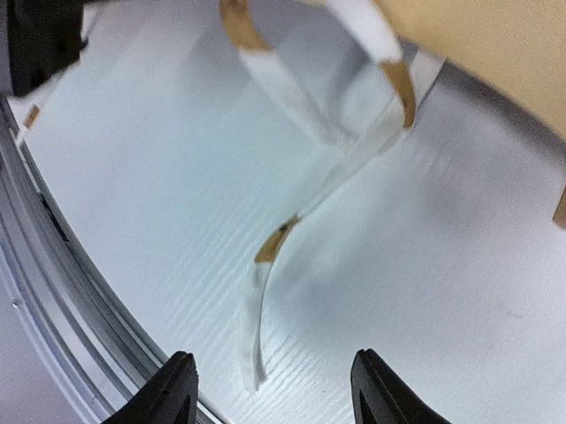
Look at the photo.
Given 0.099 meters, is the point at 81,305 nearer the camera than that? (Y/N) N
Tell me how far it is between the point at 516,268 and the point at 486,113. 0.081 meters
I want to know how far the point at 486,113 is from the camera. 0.127 meters
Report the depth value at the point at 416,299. 0.131 meters
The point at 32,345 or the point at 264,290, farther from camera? the point at 32,345
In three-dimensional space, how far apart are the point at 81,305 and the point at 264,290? 0.145 meters
